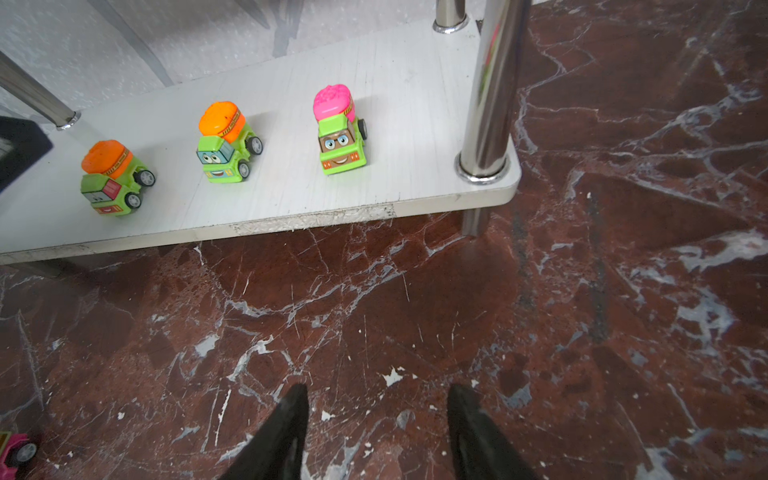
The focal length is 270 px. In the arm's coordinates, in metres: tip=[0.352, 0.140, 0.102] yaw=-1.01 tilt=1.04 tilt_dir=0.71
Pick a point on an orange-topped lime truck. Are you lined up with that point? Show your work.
Orange-topped lime truck: at (228, 144)
Spot straight below the gripper: (407, 406)
Gap right in the picture ≈ -0.103 m
Gap up in the picture ≈ 0.150 m
Picture right, in the arm's axes = (cos(yaw), sin(yaw)) = (cos(-1.01), sin(-1.01)) = (0.532, -0.847)
Picture up, in the arm's axes = (-sin(yaw), cos(yaw)) = (0.847, 0.532)
Move = gap right × picture right + gap up × picture up = -0.103 × (0.532, -0.847) + 0.150 × (0.847, 0.532) = (0.072, 0.167) m
Target = tip + move = (0.352, 0.140) + (0.072, 0.167) = (0.424, 0.307) m
Distance to move = √(0.072² + 0.167²) = 0.182 m
Lined up (within 0.02 m)? 0.182 ≥ 0.02, so no
